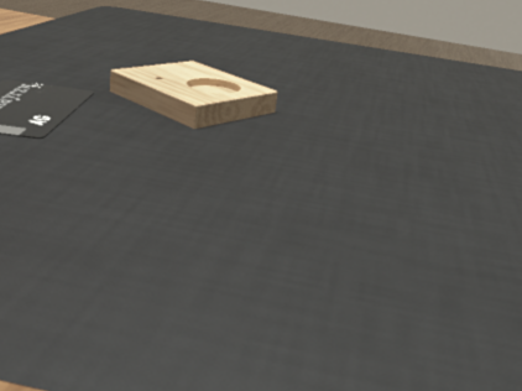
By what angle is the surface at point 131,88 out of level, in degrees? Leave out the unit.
90
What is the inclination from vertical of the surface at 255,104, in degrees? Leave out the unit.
0
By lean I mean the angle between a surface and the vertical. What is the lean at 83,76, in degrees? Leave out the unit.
90
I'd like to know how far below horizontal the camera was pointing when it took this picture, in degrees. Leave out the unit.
24
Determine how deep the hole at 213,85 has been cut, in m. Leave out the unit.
0.005
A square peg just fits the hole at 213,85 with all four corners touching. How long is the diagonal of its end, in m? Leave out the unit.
0.032
